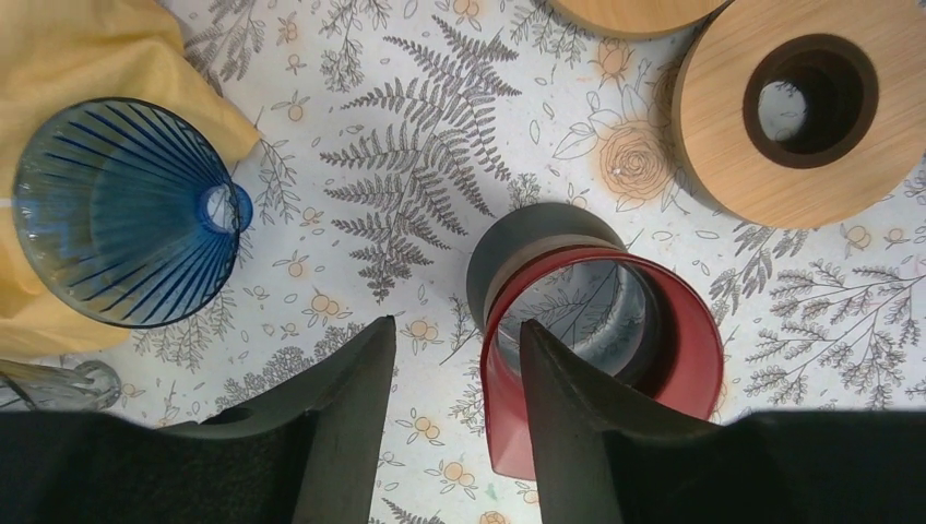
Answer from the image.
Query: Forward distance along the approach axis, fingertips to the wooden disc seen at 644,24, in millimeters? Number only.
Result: 146
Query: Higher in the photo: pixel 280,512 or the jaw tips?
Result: the jaw tips
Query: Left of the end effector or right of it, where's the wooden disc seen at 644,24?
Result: right
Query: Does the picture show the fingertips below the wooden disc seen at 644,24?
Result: yes
